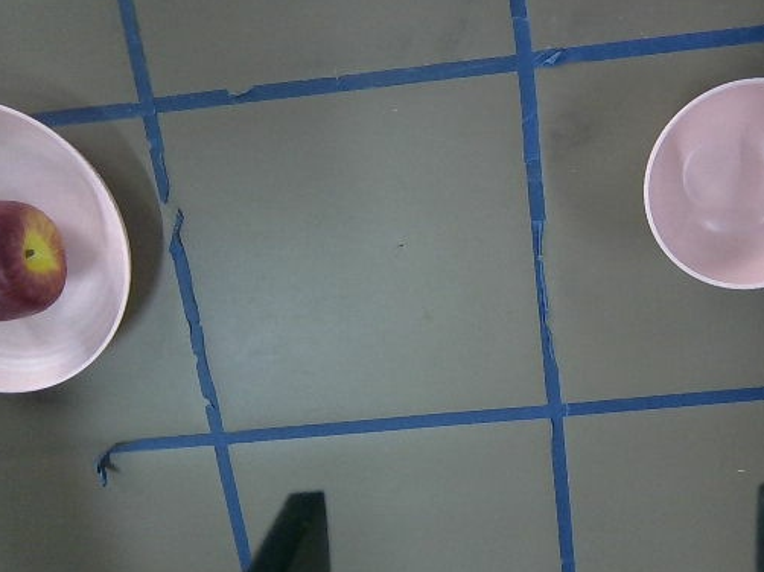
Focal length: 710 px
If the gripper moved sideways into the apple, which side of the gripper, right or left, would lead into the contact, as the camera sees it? left
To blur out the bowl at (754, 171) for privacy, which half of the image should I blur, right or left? right
